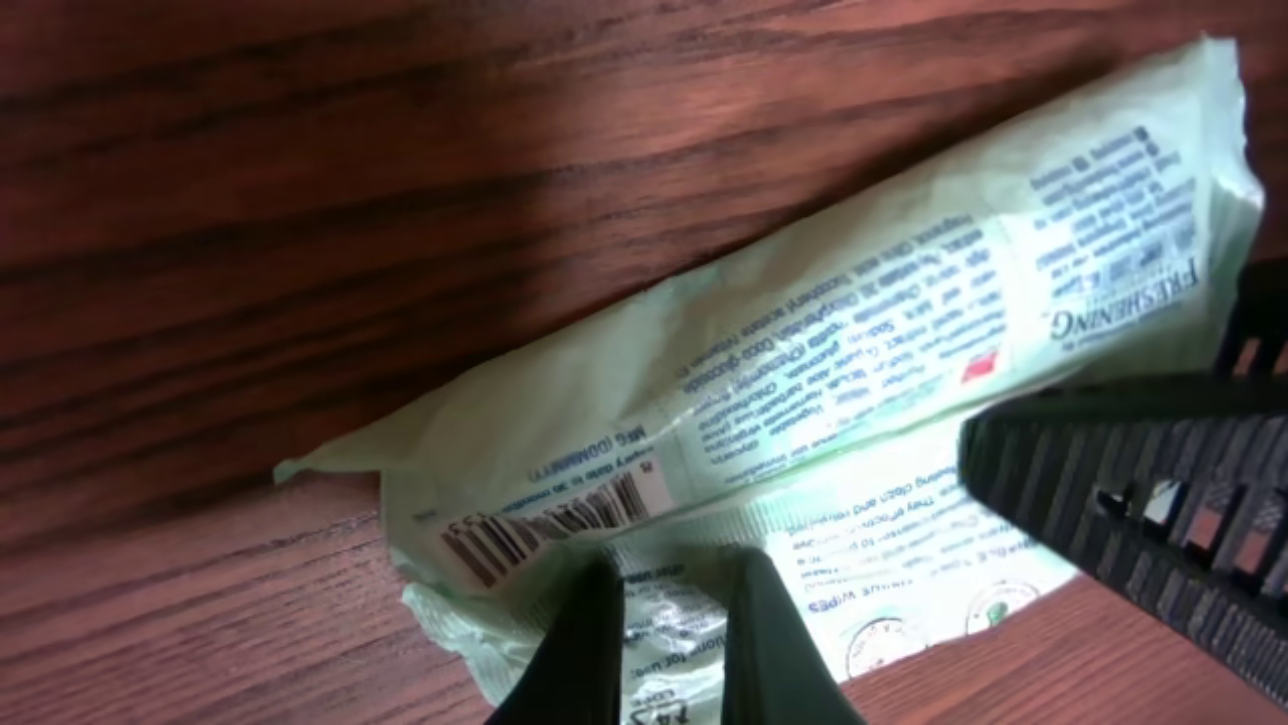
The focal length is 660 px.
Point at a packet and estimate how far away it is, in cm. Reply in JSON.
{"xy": [735, 413], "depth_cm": 7.8}
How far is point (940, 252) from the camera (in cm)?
8.0
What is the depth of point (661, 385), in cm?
7.8
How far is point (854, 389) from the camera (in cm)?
8.2
